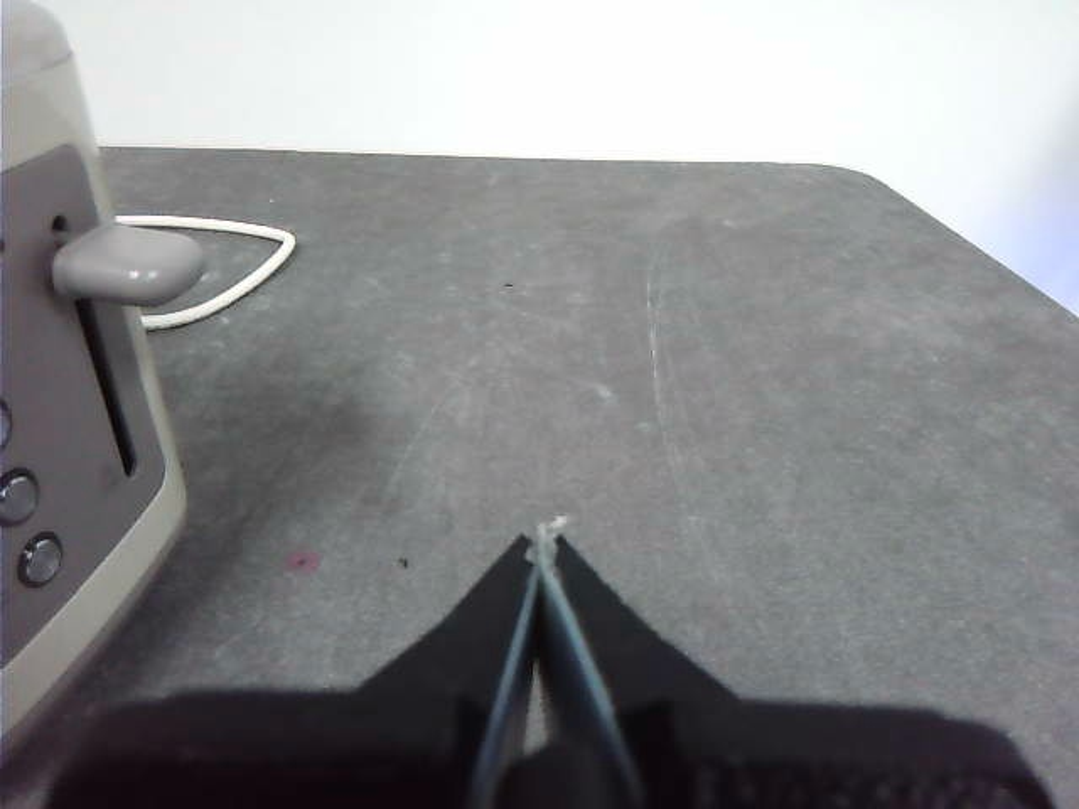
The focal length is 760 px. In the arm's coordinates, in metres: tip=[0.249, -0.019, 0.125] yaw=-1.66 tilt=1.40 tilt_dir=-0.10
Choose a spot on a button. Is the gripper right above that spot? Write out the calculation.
Button: pixel (17, 484)
Spot straight below the gripper: below the picture
Gap right in the picture ≈ -0.127 m
Gap up in the picture ≈ 0.046 m
Picture right, in the arm's axes = (cos(yaw), sin(yaw)) = (cos(-1.66), sin(-1.66)) = (-0.089, -0.996)
Picture up, in the arm's axes = (-sin(yaw), cos(yaw)) = (0.996, -0.089)
Move = gap right * picture right + gap up * picture up = -0.127 * (-0.089, -0.996) + 0.046 * (0.996, -0.089) = (0.057, 0.122) m
New position = tip + move = (0.249, -0.019) + (0.057, 0.122) = (0.306, 0.103) m
Distance to move = sqrt(0.057^2 + 0.122^2) = 0.135 m
Lined up (within 0.02 m)? 0.135 >= 0.02, so no
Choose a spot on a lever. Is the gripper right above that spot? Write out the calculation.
Lever: pixel (125, 265)
Spot straight below the gripper: below the picture
Gap right in the picture ≈ -0.105 m
Gap up in the picture ≈ 0.076 m
Picture right, in the arm's axes = (cos(yaw), sin(yaw)) = (cos(-1.66), sin(-1.66)) = (-0.089, -0.996)
Picture up, in the arm's axes = (-sin(yaw), cos(yaw)) = (0.996, -0.089)
Move = gap right * picture right + gap up * picture up = -0.105 * (-0.089, -0.996) + 0.076 * (0.996, -0.089) = (0.085, 0.098) m
New position = tip + move = (0.249, -0.019) + (0.085, 0.098) = (0.334, 0.079) m
Distance to move = sqrt(0.085^2 + 0.098^2) = 0.130 m
Lined up (within 0.02 m)? 0.130 >= 0.02, so no
